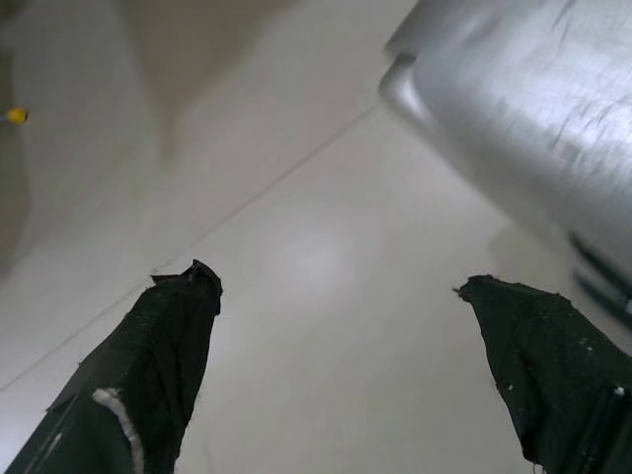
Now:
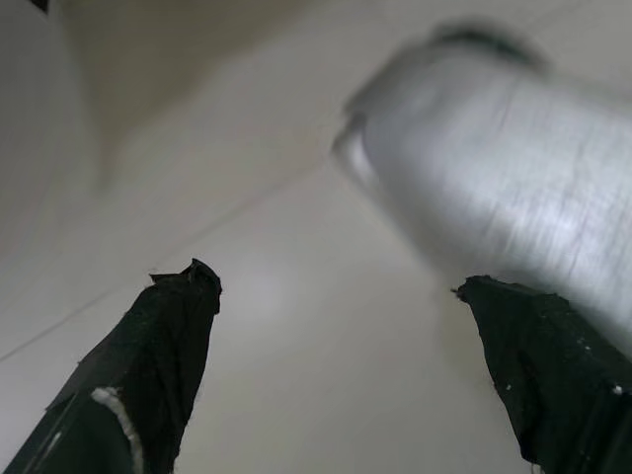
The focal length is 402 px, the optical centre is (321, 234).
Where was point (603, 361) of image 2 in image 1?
on the gripper
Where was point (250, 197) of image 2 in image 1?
[318, 139]
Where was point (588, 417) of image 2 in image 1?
on the gripper
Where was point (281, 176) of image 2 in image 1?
[348, 115]
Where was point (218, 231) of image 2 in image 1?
[291, 175]
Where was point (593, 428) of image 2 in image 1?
on the gripper
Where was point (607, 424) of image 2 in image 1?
on the gripper
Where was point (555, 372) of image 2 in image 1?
on the gripper
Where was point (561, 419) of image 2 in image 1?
on the gripper
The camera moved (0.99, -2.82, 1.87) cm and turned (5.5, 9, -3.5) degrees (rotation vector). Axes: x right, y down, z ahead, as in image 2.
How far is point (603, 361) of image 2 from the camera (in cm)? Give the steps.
Match in image 1: it moves with the camera, so can't triangulate
Depth by eye ≈ 6.2 cm
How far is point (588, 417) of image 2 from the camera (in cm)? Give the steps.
Match in image 1: it moves with the camera, so can't triangulate
Depth by eye ≈ 6.2 cm
